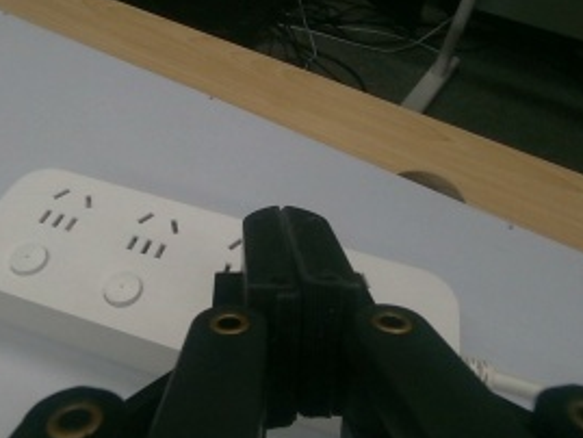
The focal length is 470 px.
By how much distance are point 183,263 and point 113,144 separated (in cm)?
12.2

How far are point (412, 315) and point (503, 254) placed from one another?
21.3 cm

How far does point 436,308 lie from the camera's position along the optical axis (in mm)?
198

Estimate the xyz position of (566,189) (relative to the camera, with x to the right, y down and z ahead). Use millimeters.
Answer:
(181, -20, 338)

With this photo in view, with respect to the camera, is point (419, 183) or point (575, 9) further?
point (575, 9)

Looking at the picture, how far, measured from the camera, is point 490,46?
188.8cm

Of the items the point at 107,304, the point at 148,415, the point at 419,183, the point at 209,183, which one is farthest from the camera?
the point at 419,183

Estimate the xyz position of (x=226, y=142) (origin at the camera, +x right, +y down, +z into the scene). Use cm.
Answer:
(-4.1, -4.8, 28.9)

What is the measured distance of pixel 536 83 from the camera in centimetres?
175.6

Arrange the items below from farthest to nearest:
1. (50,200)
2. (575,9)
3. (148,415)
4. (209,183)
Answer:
1. (575,9)
2. (209,183)
3. (50,200)
4. (148,415)

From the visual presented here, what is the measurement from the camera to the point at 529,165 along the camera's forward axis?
35.0cm

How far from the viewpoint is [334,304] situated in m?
0.076

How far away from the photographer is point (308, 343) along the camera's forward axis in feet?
0.252

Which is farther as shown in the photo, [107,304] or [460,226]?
[460,226]

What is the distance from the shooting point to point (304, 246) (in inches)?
3.29

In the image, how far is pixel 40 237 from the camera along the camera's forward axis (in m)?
0.187

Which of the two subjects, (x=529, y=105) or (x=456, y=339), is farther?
(x=529, y=105)

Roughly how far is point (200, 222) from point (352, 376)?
143mm

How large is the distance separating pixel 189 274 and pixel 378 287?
0.077 meters

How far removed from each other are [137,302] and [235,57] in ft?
0.892

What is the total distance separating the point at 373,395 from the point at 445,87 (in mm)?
1735

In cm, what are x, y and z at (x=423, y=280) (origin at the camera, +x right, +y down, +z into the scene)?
(5.4, 2.6, 20.6)

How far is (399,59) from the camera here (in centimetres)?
177.3
